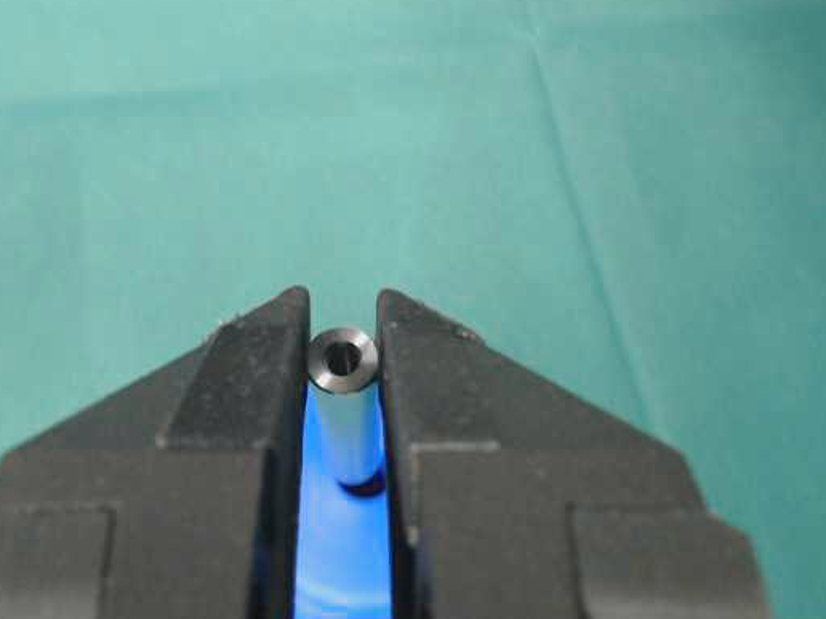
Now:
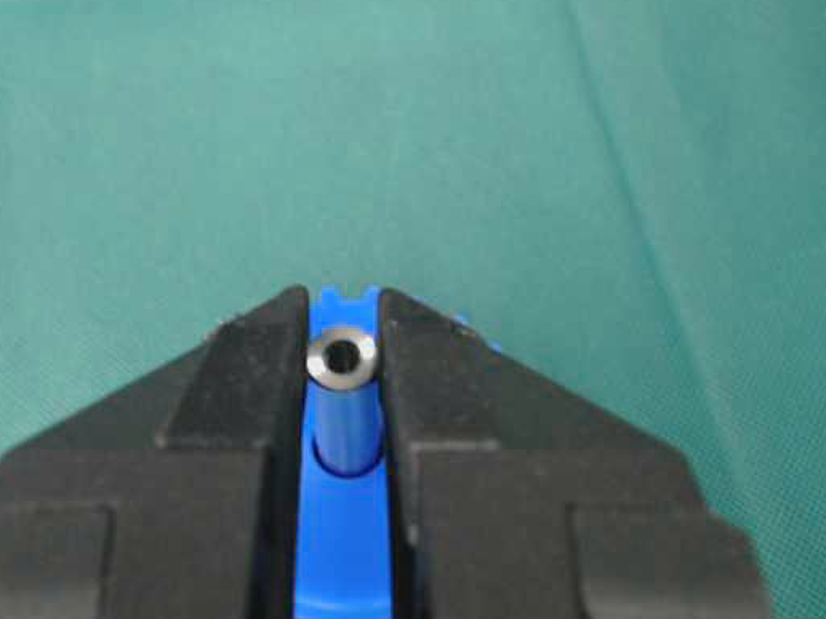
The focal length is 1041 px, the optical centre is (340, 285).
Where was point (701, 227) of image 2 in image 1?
[657, 301]
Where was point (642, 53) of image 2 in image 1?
[611, 153]
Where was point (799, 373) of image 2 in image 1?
[734, 424]
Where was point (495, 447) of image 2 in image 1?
on the gripper
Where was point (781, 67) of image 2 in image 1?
[728, 168]
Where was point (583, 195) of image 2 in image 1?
[559, 273]
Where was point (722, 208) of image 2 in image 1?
[675, 285]
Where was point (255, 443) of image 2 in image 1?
on the gripper
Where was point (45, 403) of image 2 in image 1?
hidden
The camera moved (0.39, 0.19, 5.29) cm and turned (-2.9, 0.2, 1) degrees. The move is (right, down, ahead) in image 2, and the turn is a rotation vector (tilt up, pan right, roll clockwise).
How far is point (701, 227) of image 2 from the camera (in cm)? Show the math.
Same point in image 1: (657, 301)
Lens distortion: small
With the camera's turn undone = (657, 301) rotated by (2.9, -0.2, -1) degrees = (653, 243)
Parallax in x = 653 - 701 = -48 px
Pixels from centre = 653 - 340 = 313 px
Depth = (focal length · move right - pixels from centre · move ahead) / parallax = (1041 · 0.39 - 313 · 5.29) / (-48) = (405.99 - 1655.77) / (-48) = -1249.78 / (-48) = 26.0 cm
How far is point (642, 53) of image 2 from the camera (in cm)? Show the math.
Same point in image 1: (611, 153)
Lens distortion: small
With the camera's turn undone = (611, 153) rotated by (2.9, -0.2, -1) degrees = (606, 94)
Parallax in y = 94 - 53 = 41 px
Pixels from centre = 94 - 285 = -191 px
Depth = (focal length · move down - pixels from centre · move ahead) / parallax = (1041 · 0.19 - (-191) · 5.29) / 41 = (197.79 - (-1010.39)) / 41 = 1208.18 / 41 = 29.5 cm
